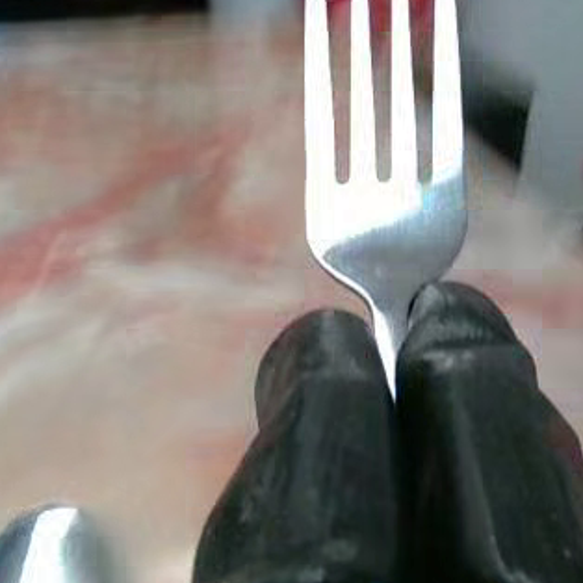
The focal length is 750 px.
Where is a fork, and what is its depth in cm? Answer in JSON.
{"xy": [387, 236], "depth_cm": 10.7}
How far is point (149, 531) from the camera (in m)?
0.24
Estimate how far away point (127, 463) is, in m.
0.26
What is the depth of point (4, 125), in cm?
53.0
